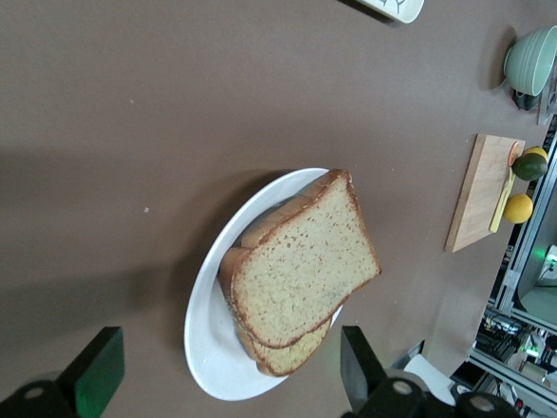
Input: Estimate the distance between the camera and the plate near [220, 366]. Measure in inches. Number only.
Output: 12.2
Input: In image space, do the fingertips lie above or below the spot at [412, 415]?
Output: above
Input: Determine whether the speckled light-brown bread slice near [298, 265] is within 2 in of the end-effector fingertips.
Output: no
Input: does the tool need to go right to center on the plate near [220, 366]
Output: no
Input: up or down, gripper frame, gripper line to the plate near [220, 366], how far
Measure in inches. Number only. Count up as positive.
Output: -3.8
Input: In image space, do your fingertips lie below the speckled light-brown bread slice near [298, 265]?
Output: yes
